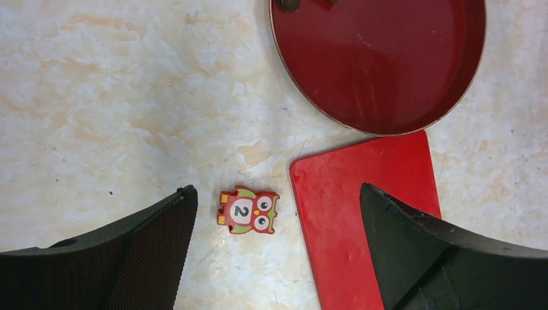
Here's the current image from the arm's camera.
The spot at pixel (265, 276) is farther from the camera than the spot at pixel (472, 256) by 0.29 m.
